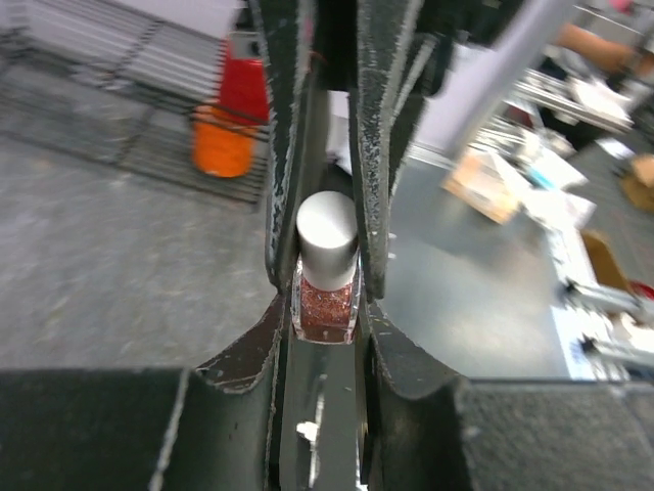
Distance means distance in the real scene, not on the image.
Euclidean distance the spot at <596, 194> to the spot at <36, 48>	3.0 m
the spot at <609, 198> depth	2.7 m
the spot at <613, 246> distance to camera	2.4 m
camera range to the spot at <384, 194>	0.1 m
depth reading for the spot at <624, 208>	2.7 m
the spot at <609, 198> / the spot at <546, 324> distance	2.6 m
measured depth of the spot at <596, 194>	2.7 m
